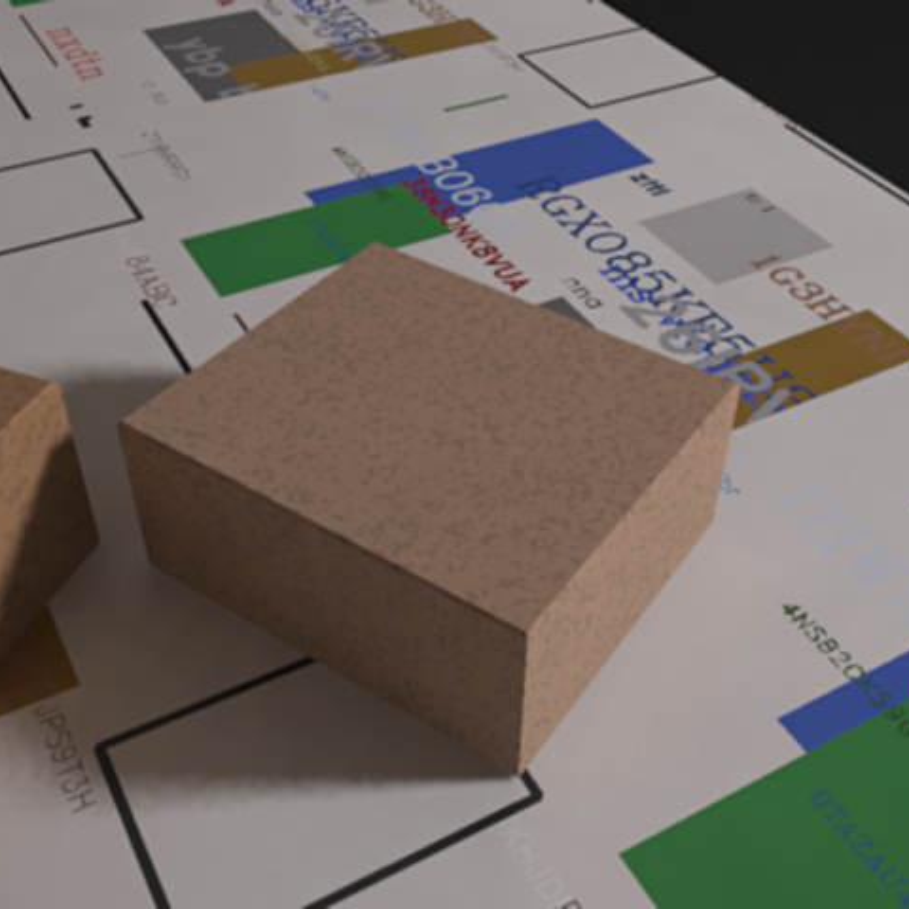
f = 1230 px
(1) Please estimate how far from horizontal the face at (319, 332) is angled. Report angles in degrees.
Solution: 0
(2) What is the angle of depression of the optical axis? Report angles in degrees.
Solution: 42
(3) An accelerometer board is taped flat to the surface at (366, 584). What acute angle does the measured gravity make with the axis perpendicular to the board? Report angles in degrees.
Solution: 90
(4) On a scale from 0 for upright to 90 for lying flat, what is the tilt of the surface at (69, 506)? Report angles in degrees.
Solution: 0
